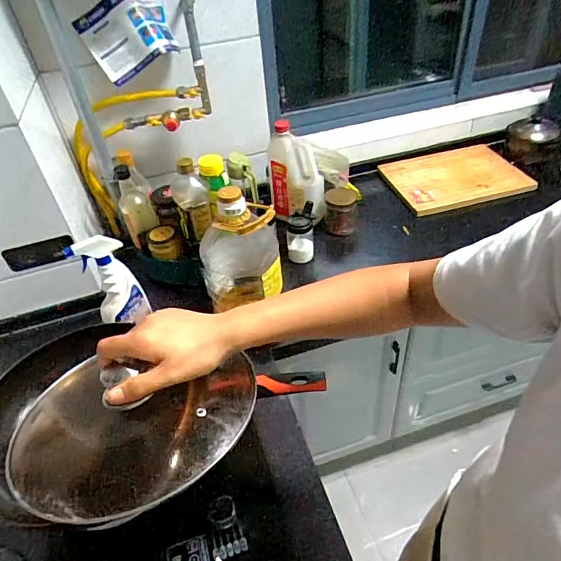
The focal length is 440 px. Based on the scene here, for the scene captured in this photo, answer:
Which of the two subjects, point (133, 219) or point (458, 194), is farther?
point (458, 194)

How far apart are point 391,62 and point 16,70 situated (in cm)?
130.7

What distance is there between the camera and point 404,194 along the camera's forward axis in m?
1.277

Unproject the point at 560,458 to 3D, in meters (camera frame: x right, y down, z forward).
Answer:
(0.168, 0.106, 0.261)

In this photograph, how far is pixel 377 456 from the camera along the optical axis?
1.567 m

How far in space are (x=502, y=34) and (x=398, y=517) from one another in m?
1.777

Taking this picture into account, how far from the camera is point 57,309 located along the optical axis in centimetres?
102.1

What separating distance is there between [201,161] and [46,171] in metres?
0.476

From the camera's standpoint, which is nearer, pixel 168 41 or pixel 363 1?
pixel 168 41

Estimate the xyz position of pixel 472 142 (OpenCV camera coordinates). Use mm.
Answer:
(627, -450, 1423)

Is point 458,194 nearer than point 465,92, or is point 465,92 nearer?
point 458,194

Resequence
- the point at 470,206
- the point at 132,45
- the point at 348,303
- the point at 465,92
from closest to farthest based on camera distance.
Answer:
1. the point at 348,303
2. the point at 132,45
3. the point at 470,206
4. the point at 465,92

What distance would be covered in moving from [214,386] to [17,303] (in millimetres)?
749

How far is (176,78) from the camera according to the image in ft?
3.493

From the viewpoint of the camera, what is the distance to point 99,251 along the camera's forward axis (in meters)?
0.814

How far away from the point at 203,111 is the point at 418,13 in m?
1.147

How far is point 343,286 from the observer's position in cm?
47.3

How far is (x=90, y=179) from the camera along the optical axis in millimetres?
1207

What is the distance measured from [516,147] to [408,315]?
1130mm

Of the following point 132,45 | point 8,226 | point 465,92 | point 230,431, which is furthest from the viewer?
point 465,92

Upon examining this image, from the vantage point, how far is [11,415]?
0.689 meters

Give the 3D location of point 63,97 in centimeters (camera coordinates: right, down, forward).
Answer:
(-52.1, -43.9, 104.5)

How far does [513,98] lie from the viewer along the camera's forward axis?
4.650 feet
